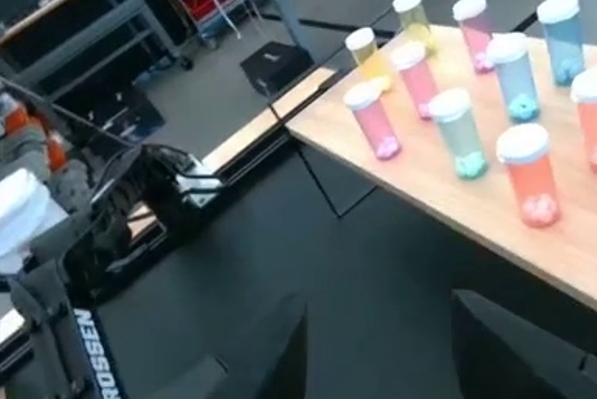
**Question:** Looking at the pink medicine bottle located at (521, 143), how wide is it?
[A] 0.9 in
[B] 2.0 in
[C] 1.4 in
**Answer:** A

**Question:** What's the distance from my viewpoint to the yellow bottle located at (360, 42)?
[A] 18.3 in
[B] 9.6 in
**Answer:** A

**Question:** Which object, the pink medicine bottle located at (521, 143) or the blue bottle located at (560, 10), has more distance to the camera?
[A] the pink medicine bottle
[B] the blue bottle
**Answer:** B

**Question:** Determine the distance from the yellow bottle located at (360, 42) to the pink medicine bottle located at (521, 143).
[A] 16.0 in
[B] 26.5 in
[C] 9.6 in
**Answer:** C

